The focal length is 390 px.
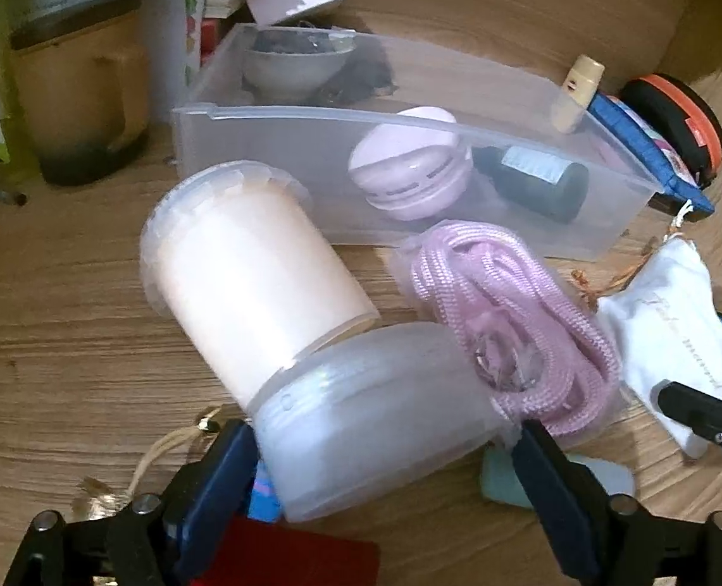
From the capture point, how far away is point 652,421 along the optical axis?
153mm

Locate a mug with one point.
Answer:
[73, 91]

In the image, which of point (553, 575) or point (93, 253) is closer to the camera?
point (553, 575)

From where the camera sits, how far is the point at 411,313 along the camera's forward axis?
17.5cm

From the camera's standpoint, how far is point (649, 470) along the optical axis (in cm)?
13.6

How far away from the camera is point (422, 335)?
93 mm

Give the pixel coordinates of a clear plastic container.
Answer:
(282, 147)

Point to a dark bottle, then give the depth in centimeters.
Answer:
[535, 180], 17.0 centimeters

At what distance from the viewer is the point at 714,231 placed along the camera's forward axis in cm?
31.1

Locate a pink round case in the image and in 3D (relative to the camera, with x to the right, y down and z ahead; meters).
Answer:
(409, 166), at (0.020, -0.054, 0.159)

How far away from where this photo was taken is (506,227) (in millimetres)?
197

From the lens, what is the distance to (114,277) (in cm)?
16.0

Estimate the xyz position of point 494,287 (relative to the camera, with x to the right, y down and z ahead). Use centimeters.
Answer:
(5.6, -0.3, 15.8)

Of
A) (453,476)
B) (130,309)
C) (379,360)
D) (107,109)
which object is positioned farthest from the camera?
(107,109)

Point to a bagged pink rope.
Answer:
[510,325]

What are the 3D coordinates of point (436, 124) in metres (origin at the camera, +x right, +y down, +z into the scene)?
(0.029, -0.068, 0.143)

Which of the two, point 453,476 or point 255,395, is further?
point 453,476

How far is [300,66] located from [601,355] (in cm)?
26.9

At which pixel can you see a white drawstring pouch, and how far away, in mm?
(667, 330), 150 mm

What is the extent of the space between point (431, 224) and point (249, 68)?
7.31 inches

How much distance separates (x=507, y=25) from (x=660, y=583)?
484mm

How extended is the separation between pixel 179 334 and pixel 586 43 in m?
0.505

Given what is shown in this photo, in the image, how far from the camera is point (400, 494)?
0.122 m
